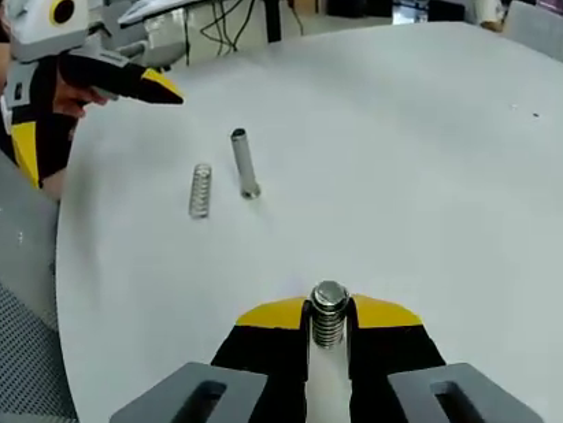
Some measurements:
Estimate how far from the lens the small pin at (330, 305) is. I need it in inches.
4.5 inches
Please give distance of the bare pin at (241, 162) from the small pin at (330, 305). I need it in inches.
5.1 inches
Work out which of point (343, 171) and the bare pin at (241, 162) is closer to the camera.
the bare pin at (241, 162)
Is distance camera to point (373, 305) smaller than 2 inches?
no
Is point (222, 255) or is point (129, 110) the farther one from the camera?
point (129, 110)
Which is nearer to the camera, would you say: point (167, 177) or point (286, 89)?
point (167, 177)
